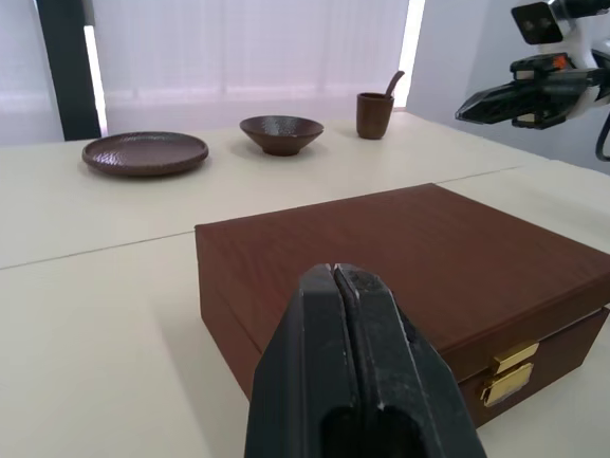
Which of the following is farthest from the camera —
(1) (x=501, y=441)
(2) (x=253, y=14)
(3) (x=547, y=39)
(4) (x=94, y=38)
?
(2) (x=253, y=14)

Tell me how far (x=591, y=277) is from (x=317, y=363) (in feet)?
0.792

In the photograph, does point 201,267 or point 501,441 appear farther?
point 201,267

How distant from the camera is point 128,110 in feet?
3.043

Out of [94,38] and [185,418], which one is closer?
[185,418]

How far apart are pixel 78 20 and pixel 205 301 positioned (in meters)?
0.752

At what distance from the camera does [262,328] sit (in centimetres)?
19.4

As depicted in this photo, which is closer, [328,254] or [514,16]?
[328,254]

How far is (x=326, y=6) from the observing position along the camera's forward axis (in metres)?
1.070

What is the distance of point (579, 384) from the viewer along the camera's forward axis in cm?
27.3

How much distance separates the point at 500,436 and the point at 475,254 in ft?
0.344

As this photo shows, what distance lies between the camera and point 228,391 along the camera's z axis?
0.252 m

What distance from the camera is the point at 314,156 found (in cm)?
68.3

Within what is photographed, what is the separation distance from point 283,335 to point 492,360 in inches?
6.78

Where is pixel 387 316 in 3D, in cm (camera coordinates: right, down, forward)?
(1.4, 1.5, 7.0)

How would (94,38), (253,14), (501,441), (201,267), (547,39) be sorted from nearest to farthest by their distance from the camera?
(501,441) → (201,267) → (547,39) → (94,38) → (253,14)

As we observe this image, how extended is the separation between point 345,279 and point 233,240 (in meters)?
0.189

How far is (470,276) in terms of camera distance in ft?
0.765

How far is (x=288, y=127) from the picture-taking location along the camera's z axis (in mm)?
733

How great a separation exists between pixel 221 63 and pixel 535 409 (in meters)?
0.957

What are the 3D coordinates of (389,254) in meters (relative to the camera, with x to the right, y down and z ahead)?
(0.048, 0.014, 0.238)

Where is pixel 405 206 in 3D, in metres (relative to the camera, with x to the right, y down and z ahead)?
(0.077, -0.017, 0.323)

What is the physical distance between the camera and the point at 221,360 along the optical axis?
27.6 cm
